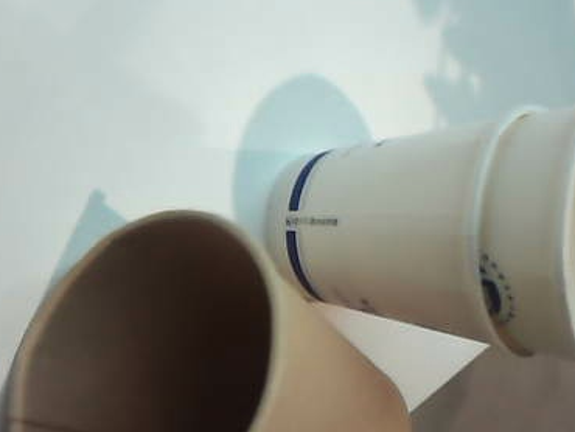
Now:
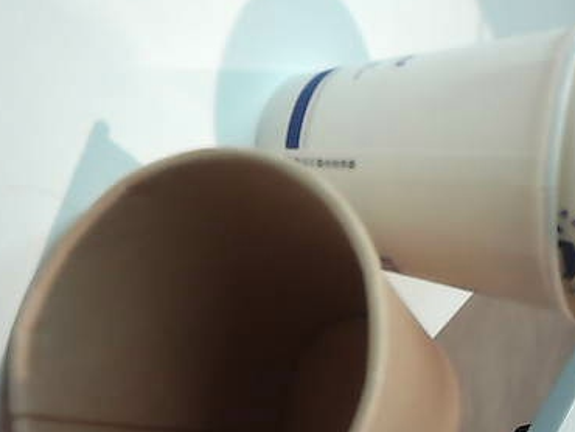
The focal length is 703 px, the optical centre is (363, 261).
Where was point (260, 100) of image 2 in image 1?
[272, 173]
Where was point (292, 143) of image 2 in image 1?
[294, 206]
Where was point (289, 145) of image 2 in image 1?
[291, 208]
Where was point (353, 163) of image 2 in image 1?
[336, 221]
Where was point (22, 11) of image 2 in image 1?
[88, 103]
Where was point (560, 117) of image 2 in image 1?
[480, 183]
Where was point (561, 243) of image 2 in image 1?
[485, 282]
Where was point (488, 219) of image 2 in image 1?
[431, 264]
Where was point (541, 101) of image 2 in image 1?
[468, 172]
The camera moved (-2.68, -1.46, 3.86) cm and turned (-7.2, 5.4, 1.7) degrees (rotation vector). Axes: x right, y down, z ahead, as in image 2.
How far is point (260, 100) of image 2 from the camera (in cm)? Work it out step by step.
Match in image 1: (272, 173)
Lens distortion: small
Corrected for the turn = (272, 173) rotated by (7.2, -5.4, -1.7) degrees = (196, 83)
Parallax in x = 196 - 260 = -64 px
Pixels from centre = 196 - 363 = -167 px
Depth = (focal length * move right - pixels from centre * move ahead) / parallax = (703 * (-2.68) - (-167) * 3.86) / (-64) = (-1884.04 - (-644.62)) / (-64) = -1239.42 / (-64) = 19.4 cm
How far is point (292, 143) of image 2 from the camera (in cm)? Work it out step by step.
Match in image 1: (294, 206)
Lens distortion: small
Corrected for the turn = (294, 206) rotated by (7.2, -5.4, -1.7) degrees = (221, 117)
Parallax in x = 221 - 292 = -71 px
Pixels from centre = 221 - 363 = -142 px
Depth = (focal length * move right - pixels from centre * move ahead) / parallax = (703 * (-2.68) - (-142) * 3.86) / (-71) = (-1884.04 - (-548.12)) / (-71) = -1335.92 / (-71) = 18.8 cm
